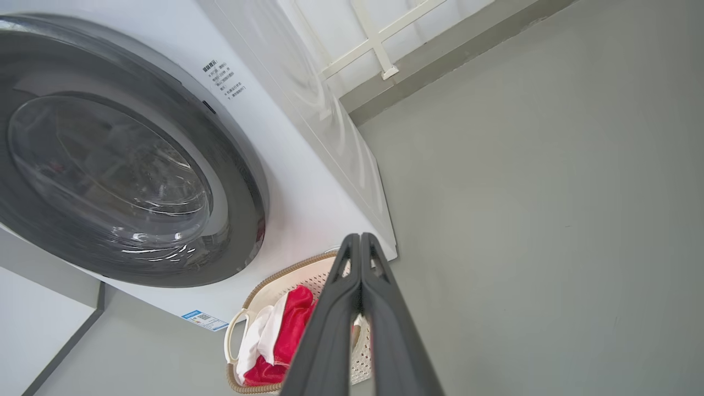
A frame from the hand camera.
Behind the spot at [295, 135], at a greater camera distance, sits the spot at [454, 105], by 533 mm.
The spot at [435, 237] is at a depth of 622 mm.
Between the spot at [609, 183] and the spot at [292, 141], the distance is 579 mm.
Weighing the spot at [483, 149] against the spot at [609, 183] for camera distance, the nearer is the spot at [609, 183].
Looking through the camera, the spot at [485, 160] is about 690 mm away.
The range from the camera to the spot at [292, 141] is 402 mm.
